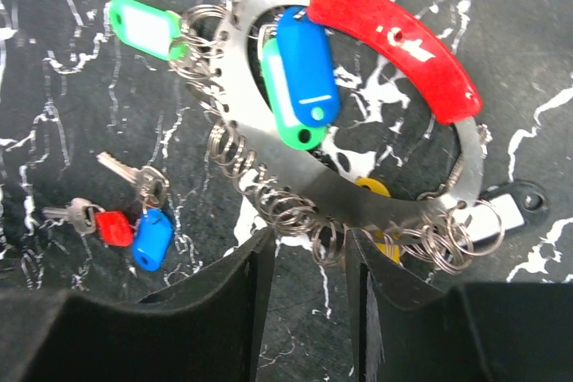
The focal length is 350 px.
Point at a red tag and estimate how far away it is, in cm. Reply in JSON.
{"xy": [115, 231], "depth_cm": 21.0}
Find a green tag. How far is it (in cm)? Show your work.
Pixel: (303, 137)
Opposite edges: (261, 60), (312, 147)
Size in pixels = √((312 - 261)² + (147 - 60)²) = 101 px
Physical size ≈ 4.3 cm
Distance from the camera = focal length · physical size / size in pixels = 350 · 4.3 / 101 = 14.9 cm
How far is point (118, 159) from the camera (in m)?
0.207
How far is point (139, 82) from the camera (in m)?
0.186
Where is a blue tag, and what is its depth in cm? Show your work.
Pixel: (301, 35)
Opposite edges: (284, 72), (331, 61)
Size in pixels = √((331 - 284)² + (72 - 61)²) = 48 px
Physical size ≈ 2.0 cm
Distance from the camera = focal length · physical size / size in pixels = 350 · 2.0 / 48 = 14.6 cm
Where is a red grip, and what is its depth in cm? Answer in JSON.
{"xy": [380, 24], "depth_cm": 12.8}
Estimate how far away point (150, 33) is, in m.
0.167
